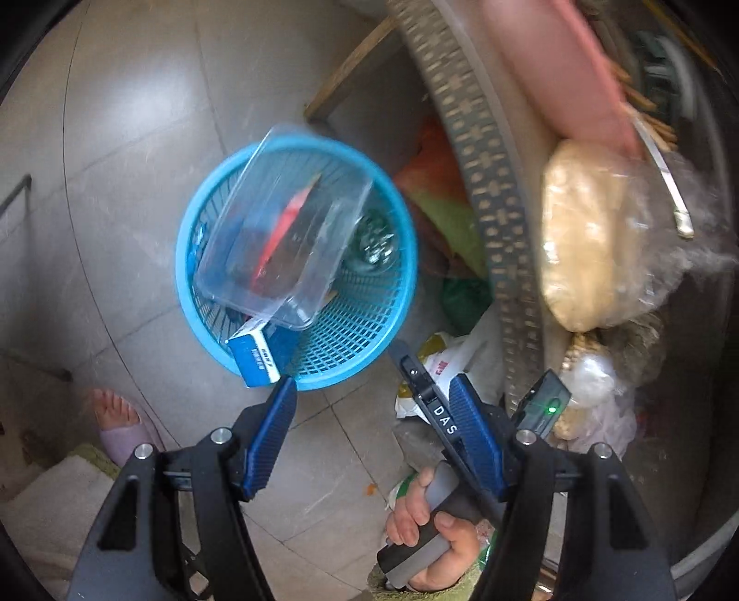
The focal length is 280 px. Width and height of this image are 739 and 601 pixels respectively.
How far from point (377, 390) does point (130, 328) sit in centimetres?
46.0

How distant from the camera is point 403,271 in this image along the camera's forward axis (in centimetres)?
30.7

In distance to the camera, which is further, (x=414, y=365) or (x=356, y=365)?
(x=356, y=365)

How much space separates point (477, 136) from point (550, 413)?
8.06 inches

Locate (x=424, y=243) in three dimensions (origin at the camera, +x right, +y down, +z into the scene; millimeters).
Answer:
(104, -133, 529)

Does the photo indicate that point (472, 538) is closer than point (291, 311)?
Yes

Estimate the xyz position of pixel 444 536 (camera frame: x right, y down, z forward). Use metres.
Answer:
(0.053, 0.160, 0.152)

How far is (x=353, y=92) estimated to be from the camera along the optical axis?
16.47 inches

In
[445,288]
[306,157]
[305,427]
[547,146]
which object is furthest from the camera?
[445,288]

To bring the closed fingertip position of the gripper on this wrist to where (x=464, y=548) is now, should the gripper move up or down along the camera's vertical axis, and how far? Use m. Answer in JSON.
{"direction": "down", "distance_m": 0.131}

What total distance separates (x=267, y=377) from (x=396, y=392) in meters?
0.43

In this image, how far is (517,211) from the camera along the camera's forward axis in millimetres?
185

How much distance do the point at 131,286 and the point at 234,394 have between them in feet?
0.78

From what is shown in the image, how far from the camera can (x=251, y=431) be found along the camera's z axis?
3.08 inches

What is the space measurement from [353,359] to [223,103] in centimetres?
44.5

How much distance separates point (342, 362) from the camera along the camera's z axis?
0.961 feet

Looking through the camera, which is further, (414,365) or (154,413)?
(154,413)

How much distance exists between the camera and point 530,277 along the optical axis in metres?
0.20

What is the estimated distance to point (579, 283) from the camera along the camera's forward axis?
0.590ft

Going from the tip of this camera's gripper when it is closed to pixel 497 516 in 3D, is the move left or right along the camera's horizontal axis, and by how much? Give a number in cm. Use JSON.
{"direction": "right", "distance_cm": 7.9}

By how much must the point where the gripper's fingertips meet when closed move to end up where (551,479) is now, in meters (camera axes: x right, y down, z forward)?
(0.048, 0.009, -0.077)

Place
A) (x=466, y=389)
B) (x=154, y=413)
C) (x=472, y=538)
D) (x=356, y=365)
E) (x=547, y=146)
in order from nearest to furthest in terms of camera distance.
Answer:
(x=466, y=389), (x=472, y=538), (x=547, y=146), (x=356, y=365), (x=154, y=413)

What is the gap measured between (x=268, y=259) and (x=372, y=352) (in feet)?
0.46

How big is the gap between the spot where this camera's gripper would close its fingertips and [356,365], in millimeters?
153

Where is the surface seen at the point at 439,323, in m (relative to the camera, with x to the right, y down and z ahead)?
(0.148, 0.022, 0.590)

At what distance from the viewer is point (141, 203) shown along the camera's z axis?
29.5 centimetres

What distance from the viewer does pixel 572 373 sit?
218 millimetres
